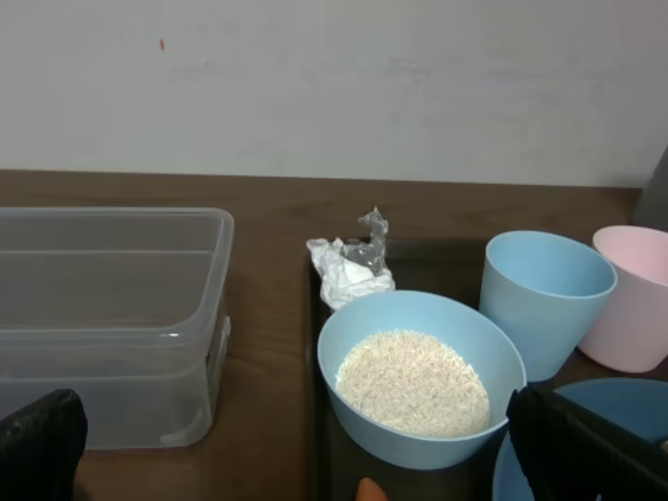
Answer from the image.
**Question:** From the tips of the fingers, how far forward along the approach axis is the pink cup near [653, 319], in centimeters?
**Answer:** around 16.0 cm

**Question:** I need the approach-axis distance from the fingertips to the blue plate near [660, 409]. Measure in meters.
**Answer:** around 0.112 m

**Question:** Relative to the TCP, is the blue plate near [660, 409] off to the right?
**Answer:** yes

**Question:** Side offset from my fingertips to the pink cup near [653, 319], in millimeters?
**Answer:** right: 219 mm

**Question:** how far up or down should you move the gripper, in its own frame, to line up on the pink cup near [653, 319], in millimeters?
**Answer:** down: 88 mm

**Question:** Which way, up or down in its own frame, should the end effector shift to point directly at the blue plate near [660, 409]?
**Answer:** down

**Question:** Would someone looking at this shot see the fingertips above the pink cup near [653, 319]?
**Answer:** no

